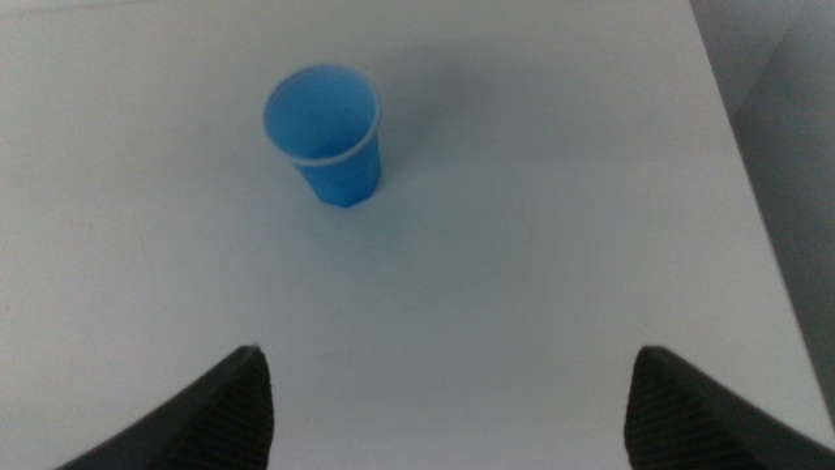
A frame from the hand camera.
Does the cup measure wider than 7 centimeters across? Answer yes or no. Answer: yes
